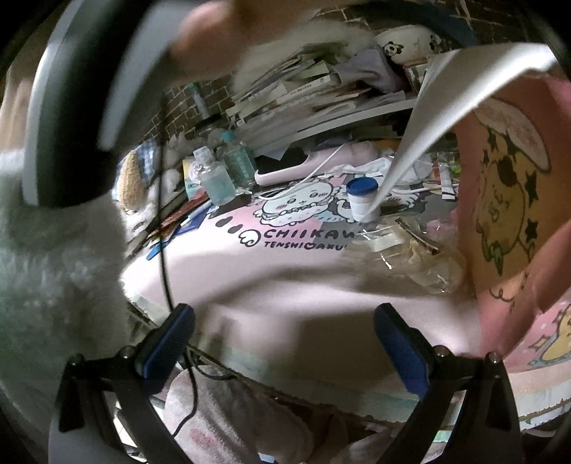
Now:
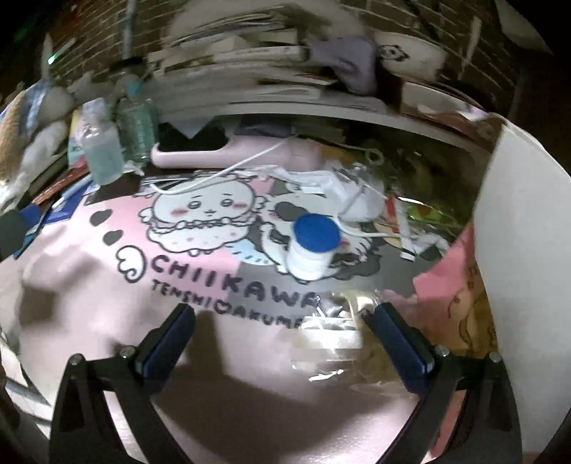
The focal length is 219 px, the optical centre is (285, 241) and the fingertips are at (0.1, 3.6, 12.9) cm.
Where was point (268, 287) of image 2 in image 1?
[340, 231]
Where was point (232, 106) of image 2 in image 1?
[302, 132]
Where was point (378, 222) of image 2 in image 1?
[426, 181]
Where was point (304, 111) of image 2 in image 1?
[351, 120]
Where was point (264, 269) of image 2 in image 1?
[339, 222]
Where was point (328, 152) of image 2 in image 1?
[381, 145]
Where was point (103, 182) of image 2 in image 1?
[221, 203]
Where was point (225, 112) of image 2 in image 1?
[299, 138]
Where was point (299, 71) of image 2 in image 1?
[340, 91]
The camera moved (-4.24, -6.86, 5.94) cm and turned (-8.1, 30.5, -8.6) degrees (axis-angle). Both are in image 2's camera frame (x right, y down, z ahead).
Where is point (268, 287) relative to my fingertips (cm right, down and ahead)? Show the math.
In image 1: (340, 231)
Lens distortion: small
Corrected for the turn = (340, 231) rotated by (8.1, -30.5, 8.6) degrees = (224, 198)
Shift in y = 198 - 287 = -89 px
Pixels from centre = 198 - 241 = -43 px
Depth = (focal length * move down - pixels from centre * move ahead) / shift = (219 * (-6.86) - (-43) * 5.94) / (-89) = (-1502.34 - (-255.42)) / (-89) = -1246.92 / (-89) = 14.0 cm
Right of the camera = (x - centre x) * depth / focal length = (268 - 285) * 14.0 / 219 = -1.1 cm
Down from the camera = (y - centre y) * depth / focal length = (287 - 241) * 14.0 / 219 = 2.9 cm
Offset = (right, down, depth) - fingertips = (-1.1, 2.9, 14.0) - (0.1, 3.6, 12.9) = (-1.2, -0.7, 1.1) cm
Between the fingers? maybe
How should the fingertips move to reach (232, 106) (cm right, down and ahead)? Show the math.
In image 1: (302, 132)
Lens distortion: too large to triangulate
Depth ~ 20.4 cm
Right of the camera ~ -5.8 cm
Down from the camera ~ -15.0 cm
Offset = (right, down, depth) - fingertips = (-5.8, -15.0, 20.4) - (0.1, 3.6, 12.9) = (-5.9, -18.6, 7.5) cm
Between the fingers? no
